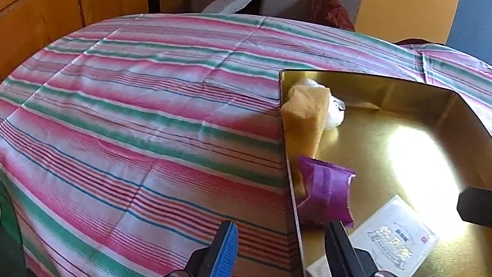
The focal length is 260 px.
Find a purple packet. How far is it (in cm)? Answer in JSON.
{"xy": [324, 196], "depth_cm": 20.3}
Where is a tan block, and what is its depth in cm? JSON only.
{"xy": [308, 111], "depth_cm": 21.2}
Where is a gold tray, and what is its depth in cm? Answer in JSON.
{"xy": [483, 134], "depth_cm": 27.2}
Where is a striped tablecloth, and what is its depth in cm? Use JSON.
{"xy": [137, 124], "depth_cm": 28.3}
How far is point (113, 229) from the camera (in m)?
0.192
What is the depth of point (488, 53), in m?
0.777
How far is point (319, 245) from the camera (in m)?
0.210
